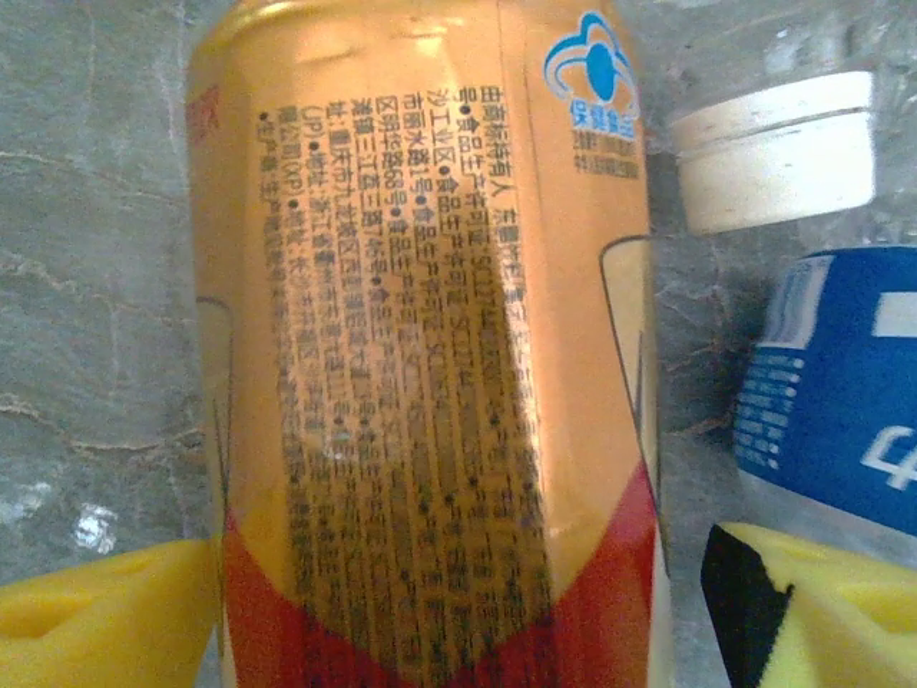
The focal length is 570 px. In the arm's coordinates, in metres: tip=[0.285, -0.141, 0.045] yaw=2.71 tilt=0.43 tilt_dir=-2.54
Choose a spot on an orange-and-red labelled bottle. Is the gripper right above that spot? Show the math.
Orange-and-red labelled bottle: pixel (430, 285)
Going straight down, the gripper lands at: (458, 554)
Gap right in the image ≈ -0.008 m
Gap up in the image ≈ 0.044 m
Image right, in the arm's axes = (cos(yaw), sin(yaw)) = (cos(2.71), sin(2.71)) = (-0.908, 0.418)
Image up, in the arm's axes = (-sin(yaw), cos(yaw)) = (-0.418, -0.908)
Move = gap right · image right + gap up · image up = -0.008 · (-0.908, 0.418) + 0.044 · (-0.418, -0.908) = (-0.011, -0.043) m
Target = tip + move = (0.285, -0.141) + (-0.011, -0.043) = (0.274, -0.184) m
Length of the move = √((-0.011)² + (-0.043)²) = 0.044 m
Lined up (within 0.02 m)? 0.044 ≥ 0.02, so no
